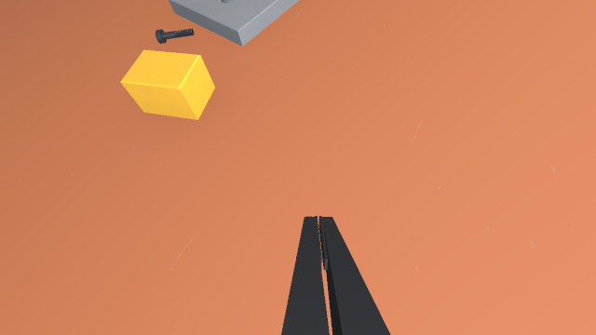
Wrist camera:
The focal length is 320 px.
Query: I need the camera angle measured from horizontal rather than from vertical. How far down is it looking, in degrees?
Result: 58°
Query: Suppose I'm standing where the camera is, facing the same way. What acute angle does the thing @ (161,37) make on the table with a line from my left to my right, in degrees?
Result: 4°
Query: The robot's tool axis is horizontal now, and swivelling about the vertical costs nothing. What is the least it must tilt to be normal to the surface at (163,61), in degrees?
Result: 90°
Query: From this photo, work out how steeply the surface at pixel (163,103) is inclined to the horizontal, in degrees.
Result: 90°
